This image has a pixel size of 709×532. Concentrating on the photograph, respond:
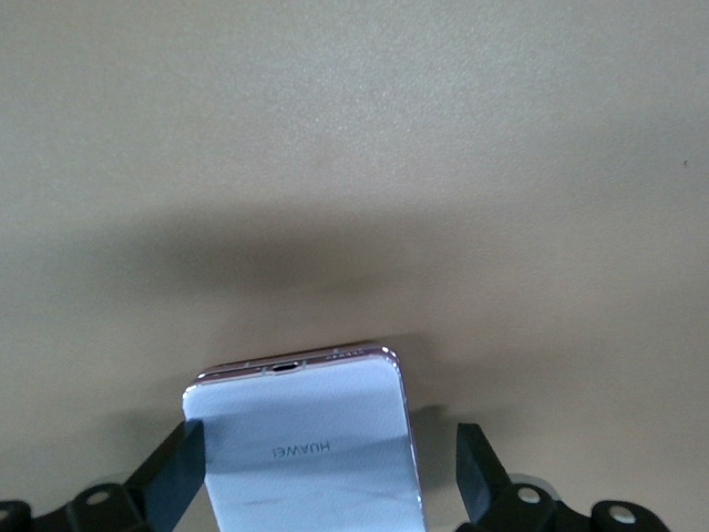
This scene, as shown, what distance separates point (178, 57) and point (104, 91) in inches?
1.02

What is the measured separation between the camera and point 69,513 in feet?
0.326

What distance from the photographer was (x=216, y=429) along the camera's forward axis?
144 millimetres

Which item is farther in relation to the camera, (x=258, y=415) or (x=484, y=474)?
(x=258, y=415)

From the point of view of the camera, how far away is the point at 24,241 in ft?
0.469

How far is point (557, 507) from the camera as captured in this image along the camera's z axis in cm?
10.1

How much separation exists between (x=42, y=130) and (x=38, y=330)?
2.71 inches

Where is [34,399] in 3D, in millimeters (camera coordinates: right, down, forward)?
(-118, 47, 156)

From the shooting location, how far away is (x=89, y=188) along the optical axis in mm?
141

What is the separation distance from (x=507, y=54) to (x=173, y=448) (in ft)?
0.534

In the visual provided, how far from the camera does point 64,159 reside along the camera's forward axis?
0.138m

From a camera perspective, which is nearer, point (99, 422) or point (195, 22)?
point (195, 22)

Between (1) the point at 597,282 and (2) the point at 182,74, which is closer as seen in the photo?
(2) the point at 182,74

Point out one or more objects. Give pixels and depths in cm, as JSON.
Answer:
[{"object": "smooth lavender-white phone", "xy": [305, 444], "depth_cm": 14.5}]

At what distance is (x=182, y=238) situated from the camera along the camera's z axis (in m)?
0.146

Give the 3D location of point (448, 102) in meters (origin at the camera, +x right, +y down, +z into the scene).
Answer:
(0.030, -0.055, 0.141)

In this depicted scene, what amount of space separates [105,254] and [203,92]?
2.51 inches

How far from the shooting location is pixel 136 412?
0.159 meters
